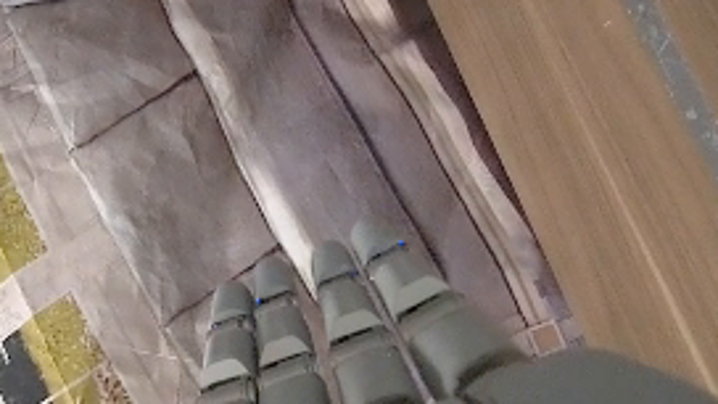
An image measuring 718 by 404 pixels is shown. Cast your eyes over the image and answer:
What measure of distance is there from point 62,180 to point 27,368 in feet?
0.570

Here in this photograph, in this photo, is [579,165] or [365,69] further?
[365,69]

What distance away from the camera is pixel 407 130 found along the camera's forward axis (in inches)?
23.69

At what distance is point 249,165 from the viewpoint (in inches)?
23.65

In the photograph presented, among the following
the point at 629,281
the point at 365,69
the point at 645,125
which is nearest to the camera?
the point at 645,125

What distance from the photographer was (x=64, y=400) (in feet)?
1.637

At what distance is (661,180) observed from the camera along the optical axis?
347mm

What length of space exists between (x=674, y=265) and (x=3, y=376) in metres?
0.550

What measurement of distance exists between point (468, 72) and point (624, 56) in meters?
0.230

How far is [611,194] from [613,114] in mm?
54

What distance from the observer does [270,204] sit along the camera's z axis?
0.596 m

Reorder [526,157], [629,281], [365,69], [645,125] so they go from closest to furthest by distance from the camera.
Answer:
[645,125]
[629,281]
[526,157]
[365,69]

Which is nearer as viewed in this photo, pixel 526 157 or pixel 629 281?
pixel 629 281

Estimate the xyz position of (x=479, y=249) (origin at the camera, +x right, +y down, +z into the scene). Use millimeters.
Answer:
(105, 44, 580)

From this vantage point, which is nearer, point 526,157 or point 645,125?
point 645,125

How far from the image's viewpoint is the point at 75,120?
0.567m

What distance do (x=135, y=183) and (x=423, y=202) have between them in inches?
11.02

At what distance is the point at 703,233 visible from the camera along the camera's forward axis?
329 millimetres

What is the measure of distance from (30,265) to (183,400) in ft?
0.636

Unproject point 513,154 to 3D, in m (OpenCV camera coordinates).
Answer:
(0.119, -0.031, 0.532)

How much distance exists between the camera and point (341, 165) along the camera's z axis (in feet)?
1.971

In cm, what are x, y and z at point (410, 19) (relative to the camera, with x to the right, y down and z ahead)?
(4.1, -15.3, 61.5)

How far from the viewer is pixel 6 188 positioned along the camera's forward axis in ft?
1.752
